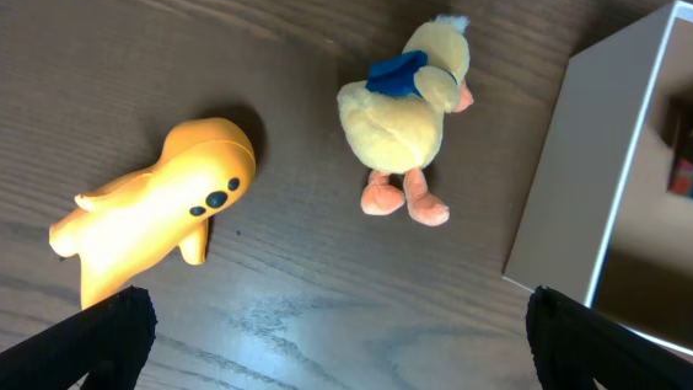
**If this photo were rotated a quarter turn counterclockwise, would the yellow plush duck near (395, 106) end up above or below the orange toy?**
above

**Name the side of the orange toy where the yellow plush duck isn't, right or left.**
left

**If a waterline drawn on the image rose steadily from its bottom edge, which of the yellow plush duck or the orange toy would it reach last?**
the yellow plush duck

